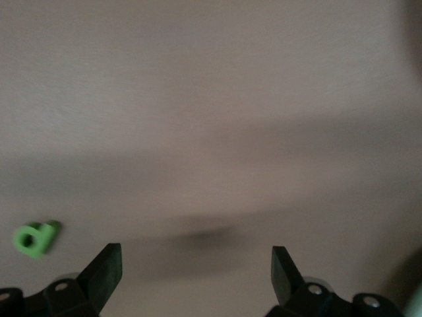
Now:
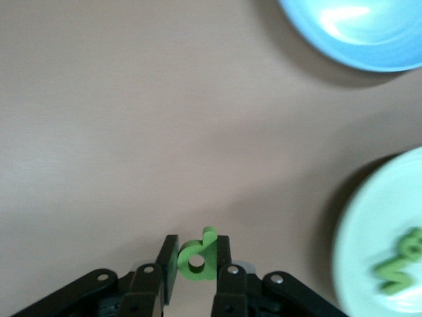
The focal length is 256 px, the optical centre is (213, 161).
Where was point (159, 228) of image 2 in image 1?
[163, 218]
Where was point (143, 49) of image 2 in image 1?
[204, 32]
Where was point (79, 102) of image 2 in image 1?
[123, 66]
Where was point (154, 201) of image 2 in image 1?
[166, 190]
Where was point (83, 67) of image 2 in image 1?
[138, 32]
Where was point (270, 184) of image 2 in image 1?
[288, 211]
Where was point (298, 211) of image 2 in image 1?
[307, 247]
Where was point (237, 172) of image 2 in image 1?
[259, 188]
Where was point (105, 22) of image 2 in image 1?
out of view
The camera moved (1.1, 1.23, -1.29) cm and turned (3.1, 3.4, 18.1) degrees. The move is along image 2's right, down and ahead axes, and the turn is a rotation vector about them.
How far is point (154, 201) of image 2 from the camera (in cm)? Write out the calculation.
Same point in image 1: (166, 190)
Lens distortion: small
With the camera's turn undone = (166, 190) rotated by (-3.1, -3.4, -18.1) degrees = (164, 220)
Shift in y = 220 - 201 = 19 px
Pixels from centre = 220 - 161 = 59 px
Depth = (focal length · move down - pixels from centre · move ahead) / shift = (256 · 1.23 - 59 · (-1.29)) / 19 = (314.88 - (-76.11)) / 19 = 390.99 / 19 = 20.6 cm
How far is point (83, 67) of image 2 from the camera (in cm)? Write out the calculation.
Same point in image 1: (138, 32)
Lens distortion: small
With the camera's turn undone = (138, 32) rotated by (-3.1, -3.4, -18.1) degrees = (89, 78)
Shift in y = 78 - 67 = 11 px
Pixels from centre = 78 - 161 = -83 px
Depth = (focal length · move down - pixels from centre · move ahead) / shift = (256 · 1.23 - (-83) · (-1.29)) / 11 = (314.88 - 107.07) / 11 = 207.81 / 11 = 18.9 cm
